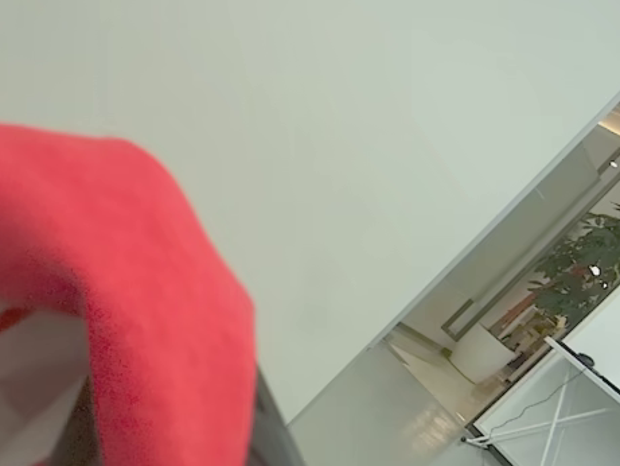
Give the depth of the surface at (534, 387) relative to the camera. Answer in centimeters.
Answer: 393.5 cm or so.
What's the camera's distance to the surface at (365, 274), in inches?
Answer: Roughly 42.9 in from the viewpoint.
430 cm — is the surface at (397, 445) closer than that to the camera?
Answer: yes
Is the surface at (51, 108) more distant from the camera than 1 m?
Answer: no
